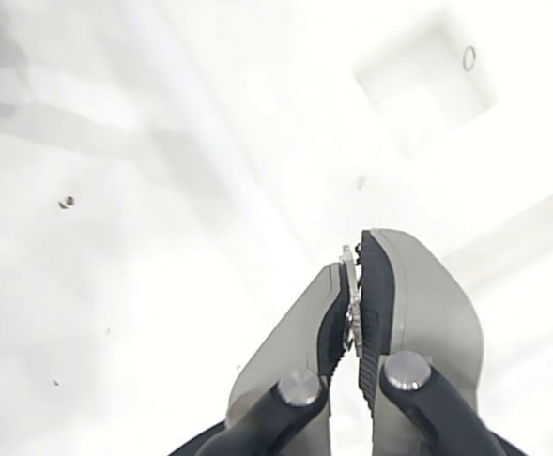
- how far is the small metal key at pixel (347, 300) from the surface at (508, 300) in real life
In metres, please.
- roughly 0.115m
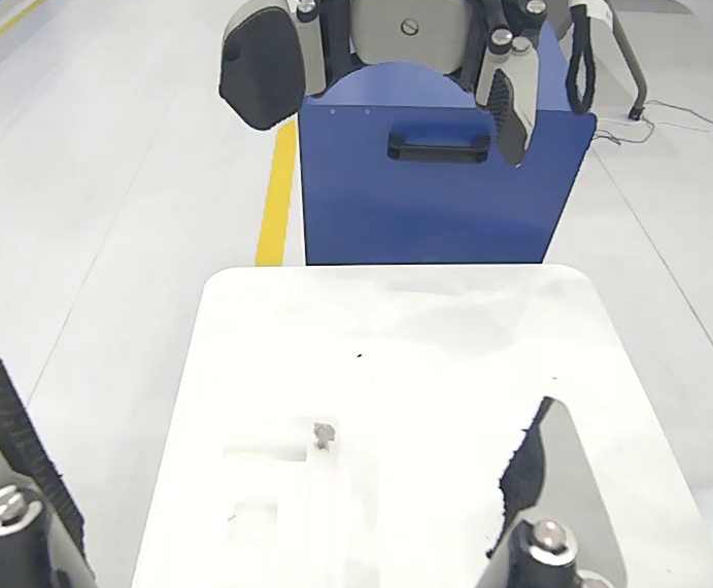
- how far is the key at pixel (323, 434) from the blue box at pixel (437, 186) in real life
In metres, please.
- roughly 0.439m
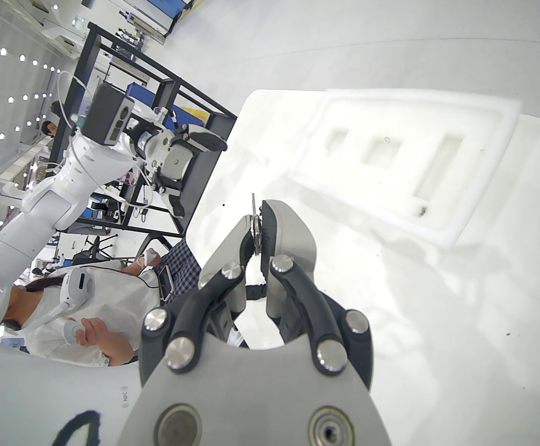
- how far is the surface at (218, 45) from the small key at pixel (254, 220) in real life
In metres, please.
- roughly 3.421m
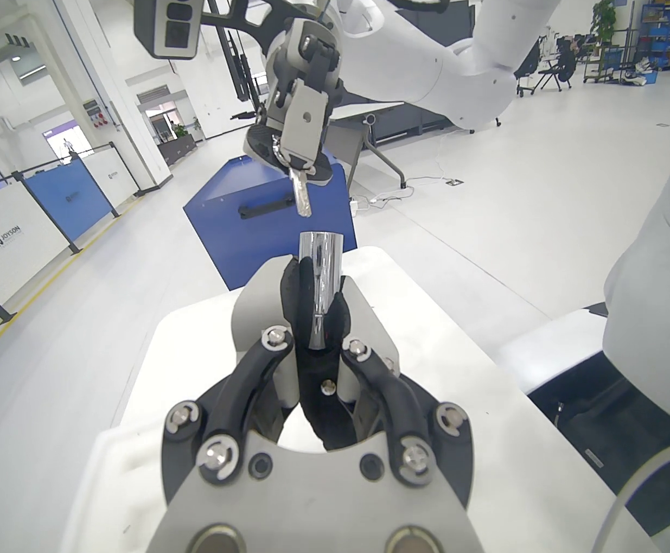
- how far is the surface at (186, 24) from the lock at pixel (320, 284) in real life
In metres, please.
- roughly 0.197m
